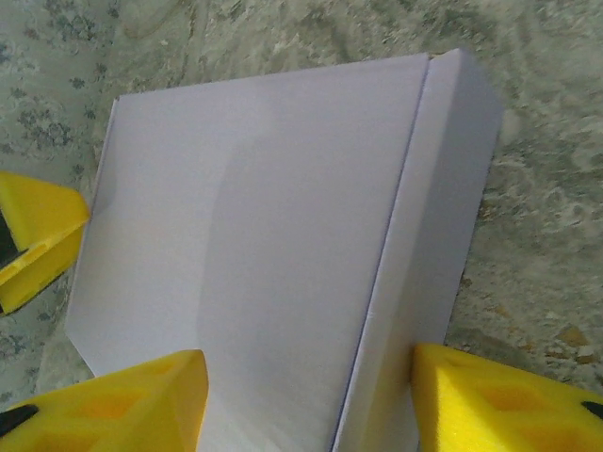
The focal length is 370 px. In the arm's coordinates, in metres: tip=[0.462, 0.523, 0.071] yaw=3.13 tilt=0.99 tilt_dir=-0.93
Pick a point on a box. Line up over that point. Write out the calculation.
Box: at (273, 235)
Going straight down, the gripper lands at: (306, 365)
Gap right in the image ≈ -0.008 m
Gap up in the image ≈ 0.035 m
Image right, in the arm's axes = (cos(yaw), sin(yaw)) = (cos(3.13), sin(3.13)) = (-1.000, 0.012)
Image up, in the arm's axes = (-sin(yaw), cos(yaw)) = (-0.012, -1.000)
Move = gap right · image right + gap up · image up = -0.008 · (-1.000, 0.012) + 0.035 · (-0.012, -1.000) = (0.008, -0.035) m
New position = tip + move = (0.462, 0.523) + (0.008, -0.035) = (0.470, 0.488) m
Length of the move = √(0.008² + (-0.035)²) = 0.036 m
Already lined up (within 0.02 m)? 0.036 ≥ 0.02, so no
